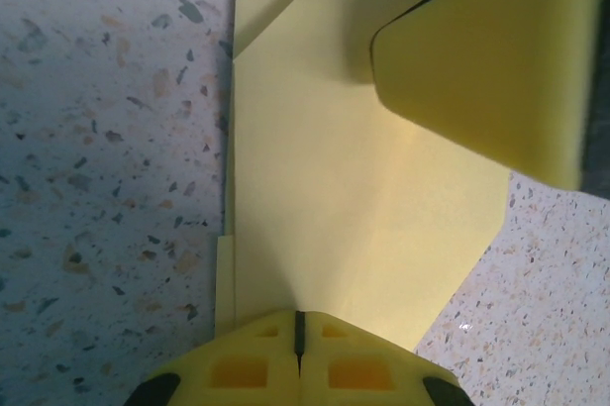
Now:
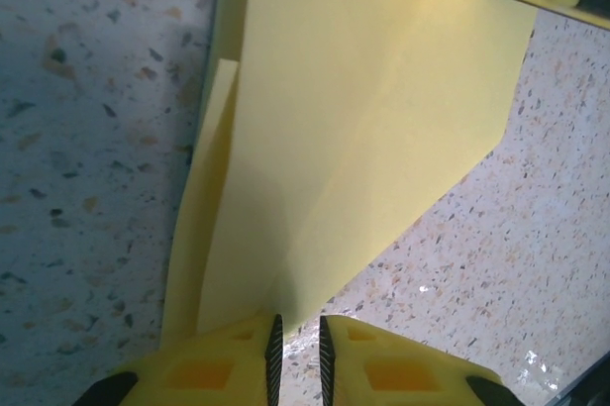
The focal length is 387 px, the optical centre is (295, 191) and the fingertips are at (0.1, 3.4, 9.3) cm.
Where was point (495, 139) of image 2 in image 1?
[494, 230]
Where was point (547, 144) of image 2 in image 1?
[549, 226]
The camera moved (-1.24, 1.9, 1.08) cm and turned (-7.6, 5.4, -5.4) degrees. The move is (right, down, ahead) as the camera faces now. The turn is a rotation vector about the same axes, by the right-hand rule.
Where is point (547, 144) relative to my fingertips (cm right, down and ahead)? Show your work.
In image 1: (549, 226)
Lens distortion: small
Without the rotation = (549, 226) rotated by (7.6, -5.4, 5.4) degrees = (497, 195)
Parallax in y = 195 - 144 = 51 px
Pixels from centre = 195 - 191 = 4 px
Depth = (focal length * move down - pixels from centre * move ahead) / parallax = (387 * 1.9 - 4 * 1.08) / 51 = (735.3 - 4.32) / 51 = 730.98 / 51 = 14.3 cm
Right of the camera = (x - centre x) * depth / focal length = (547 - 295) * 14.3 / 387 = 9.3 cm
Down from the camera = (y - centre y) * depth / focal length = (144 - 191) * 14.3 / 387 = -1.7 cm
Offset = (right, down, depth) - fingertips = (9.3, -1.7, 14.3) - (0.1, 3.4, 9.3) = (9.2, -5.1, 5.0) cm
Between the fingers? no
